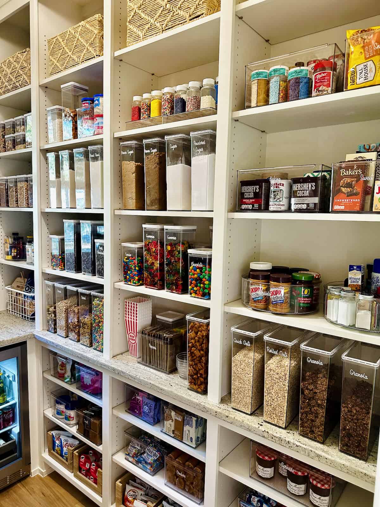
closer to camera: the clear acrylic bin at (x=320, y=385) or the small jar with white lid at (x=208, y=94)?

The clear acrylic bin

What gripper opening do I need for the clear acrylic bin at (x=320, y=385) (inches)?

Approx. 4.6in

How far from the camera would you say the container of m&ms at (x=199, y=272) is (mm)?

Approx. 1579mm

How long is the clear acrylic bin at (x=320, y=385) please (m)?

Approx. 0.312m

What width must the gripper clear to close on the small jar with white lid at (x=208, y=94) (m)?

Approx. 0.051m

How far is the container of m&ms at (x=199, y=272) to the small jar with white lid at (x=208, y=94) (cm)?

Approx. 60.1cm

